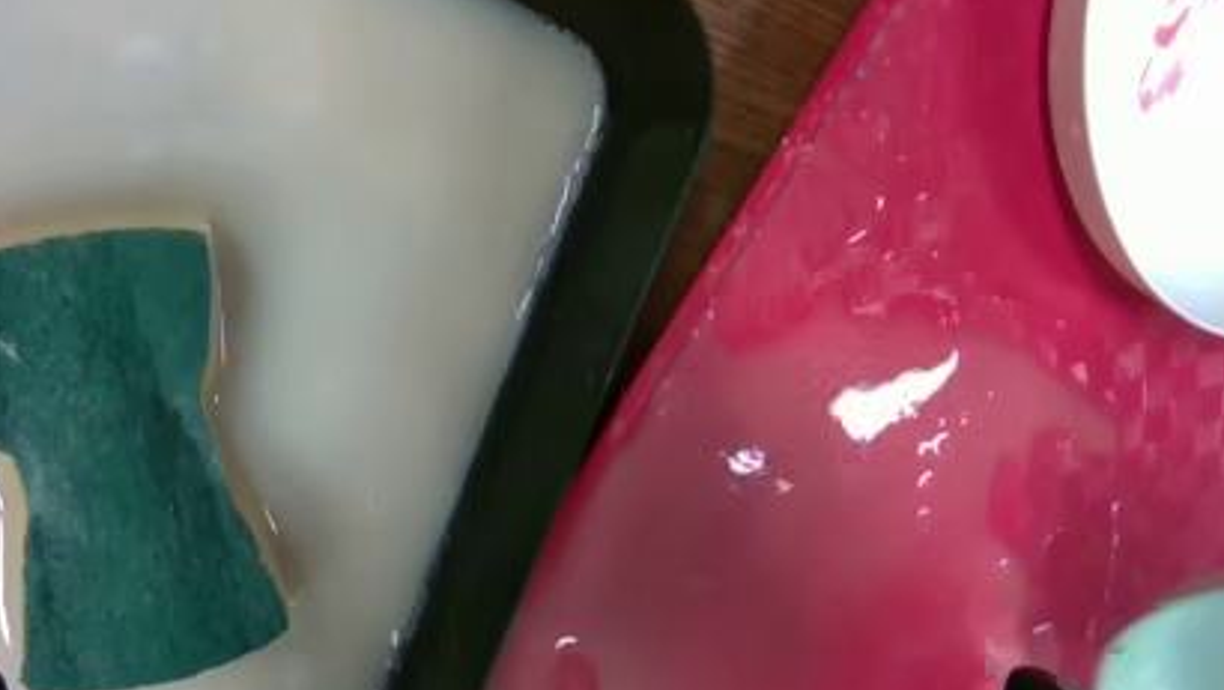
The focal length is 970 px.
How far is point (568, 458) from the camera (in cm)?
21.2
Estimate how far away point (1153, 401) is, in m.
0.303
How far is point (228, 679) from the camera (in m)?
0.224
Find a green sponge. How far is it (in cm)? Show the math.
Position in the image: (67, 321)
Edge pixels: (50, 240), (142, 685)
Size in pixels = sqrt((142 - 50)^2 + (685 - 240)^2) = 454 px
Actual size: about 8.8 cm
Distance from the camera = focal length * actual size / size in pixels = 970 * 8.8 / 454 = 18.8 cm
